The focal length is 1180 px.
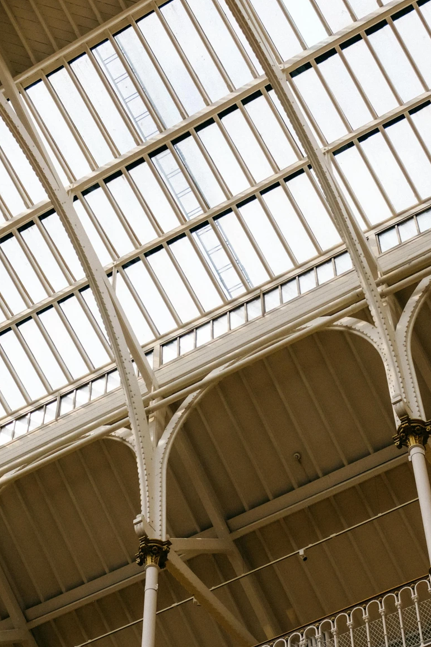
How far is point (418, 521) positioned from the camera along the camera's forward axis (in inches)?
926

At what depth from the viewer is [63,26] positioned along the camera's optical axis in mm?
23978

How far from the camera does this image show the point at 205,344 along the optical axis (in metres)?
24.6

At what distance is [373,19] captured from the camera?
2271 cm

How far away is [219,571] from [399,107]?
10.1 meters

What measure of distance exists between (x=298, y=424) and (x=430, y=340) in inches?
123

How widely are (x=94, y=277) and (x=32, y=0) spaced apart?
6.13 m

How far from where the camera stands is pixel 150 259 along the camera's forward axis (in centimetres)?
2513

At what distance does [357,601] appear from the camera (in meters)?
24.0

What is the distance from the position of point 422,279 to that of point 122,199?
6825 millimetres

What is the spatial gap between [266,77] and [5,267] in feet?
23.3

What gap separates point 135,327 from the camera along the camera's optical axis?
25705 millimetres

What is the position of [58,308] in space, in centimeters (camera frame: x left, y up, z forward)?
(343, 34, 2570)

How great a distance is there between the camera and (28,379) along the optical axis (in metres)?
26.5

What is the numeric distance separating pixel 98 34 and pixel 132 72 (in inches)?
39.7

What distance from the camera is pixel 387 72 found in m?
23.1

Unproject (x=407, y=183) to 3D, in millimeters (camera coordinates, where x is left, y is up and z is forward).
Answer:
(-3835, 2800, 23735)

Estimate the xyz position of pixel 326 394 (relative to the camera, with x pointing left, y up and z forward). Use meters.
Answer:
(-2.20, -1.41, 23.76)
